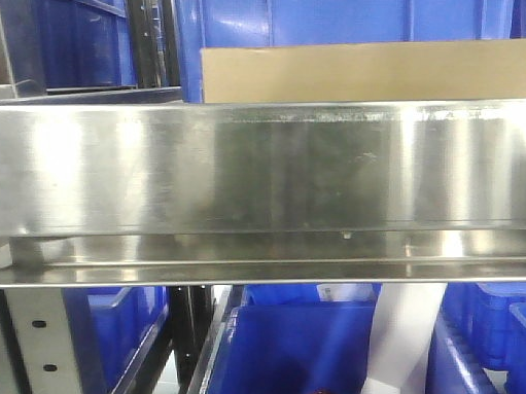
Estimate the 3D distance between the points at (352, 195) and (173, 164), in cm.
9.6
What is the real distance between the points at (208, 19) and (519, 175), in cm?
36.0
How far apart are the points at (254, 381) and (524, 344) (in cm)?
47.0
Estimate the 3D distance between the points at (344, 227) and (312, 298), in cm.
67.1
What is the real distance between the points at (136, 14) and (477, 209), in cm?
93.2
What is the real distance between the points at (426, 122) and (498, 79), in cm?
7.1
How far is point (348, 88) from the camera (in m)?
0.322
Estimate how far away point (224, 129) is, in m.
0.261
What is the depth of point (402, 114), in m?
0.259
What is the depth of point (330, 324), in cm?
88.1
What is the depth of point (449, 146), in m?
0.262
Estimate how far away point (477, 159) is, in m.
0.266
